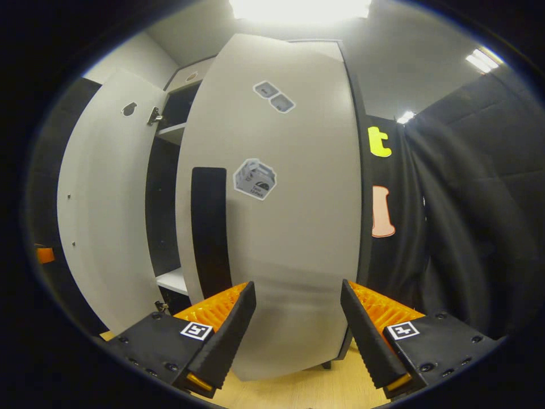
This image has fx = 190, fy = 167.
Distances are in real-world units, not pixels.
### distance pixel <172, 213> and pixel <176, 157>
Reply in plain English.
Looks like 0.196 m.

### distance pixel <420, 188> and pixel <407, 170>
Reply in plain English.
Looks like 0.151 m.

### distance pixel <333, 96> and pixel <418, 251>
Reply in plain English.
Looks like 0.973 m.

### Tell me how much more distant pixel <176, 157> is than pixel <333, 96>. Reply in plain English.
Estimated 0.259 m.

